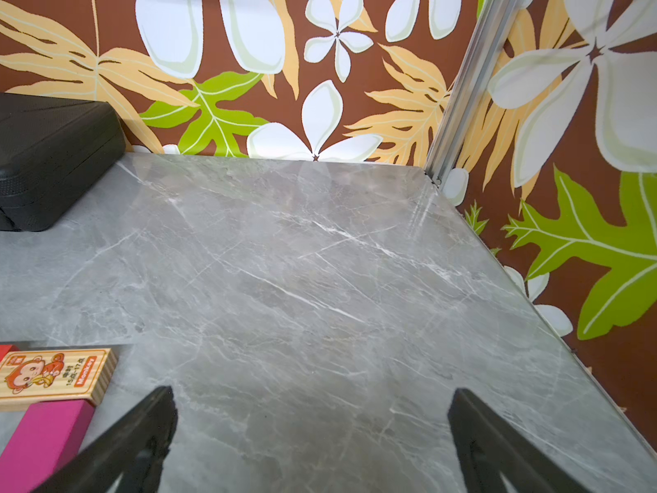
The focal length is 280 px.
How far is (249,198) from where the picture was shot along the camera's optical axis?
0.35 meters

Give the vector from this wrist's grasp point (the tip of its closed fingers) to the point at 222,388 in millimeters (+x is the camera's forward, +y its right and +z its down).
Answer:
(89, -67, 39)

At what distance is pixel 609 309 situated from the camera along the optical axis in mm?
279

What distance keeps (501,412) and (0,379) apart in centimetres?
32.4

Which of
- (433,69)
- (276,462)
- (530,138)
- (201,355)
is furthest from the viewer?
(433,69)

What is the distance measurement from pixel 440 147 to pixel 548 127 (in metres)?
0.17

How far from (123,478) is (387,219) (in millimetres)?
326

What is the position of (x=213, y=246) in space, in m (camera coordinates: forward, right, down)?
(0.278, -0.119, 0.000)

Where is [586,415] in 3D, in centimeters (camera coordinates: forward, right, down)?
(21.3, 18.7, 11.5)

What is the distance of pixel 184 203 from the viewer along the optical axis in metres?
0.32

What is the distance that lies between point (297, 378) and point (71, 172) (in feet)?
1.01

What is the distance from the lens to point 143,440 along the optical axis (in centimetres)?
7.5

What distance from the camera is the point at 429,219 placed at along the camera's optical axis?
1.223 feet

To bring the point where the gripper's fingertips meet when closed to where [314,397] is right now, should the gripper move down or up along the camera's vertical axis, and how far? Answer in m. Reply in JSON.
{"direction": "down", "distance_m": 0.046}

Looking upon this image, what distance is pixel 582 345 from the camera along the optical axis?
30.4 cm

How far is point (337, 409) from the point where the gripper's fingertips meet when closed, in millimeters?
106

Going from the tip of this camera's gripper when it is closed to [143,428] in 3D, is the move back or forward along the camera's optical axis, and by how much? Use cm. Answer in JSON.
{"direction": "back", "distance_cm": 2.0}

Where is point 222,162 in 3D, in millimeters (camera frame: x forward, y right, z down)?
(403, -159, -117)

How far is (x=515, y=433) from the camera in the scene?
0.08 metres

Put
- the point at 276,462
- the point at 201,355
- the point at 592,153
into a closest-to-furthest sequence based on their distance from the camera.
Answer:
the point at 276,462 < the point at 201,355 < the point at 592,153

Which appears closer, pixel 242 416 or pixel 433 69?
pixel 242 416

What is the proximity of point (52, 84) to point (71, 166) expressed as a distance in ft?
0.61

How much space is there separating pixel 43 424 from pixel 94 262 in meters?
0.14

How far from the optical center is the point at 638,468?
193 millimetres

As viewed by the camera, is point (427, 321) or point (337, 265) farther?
point (337, 265)

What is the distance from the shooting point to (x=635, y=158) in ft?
0.85

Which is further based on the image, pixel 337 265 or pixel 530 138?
pixel 530 138
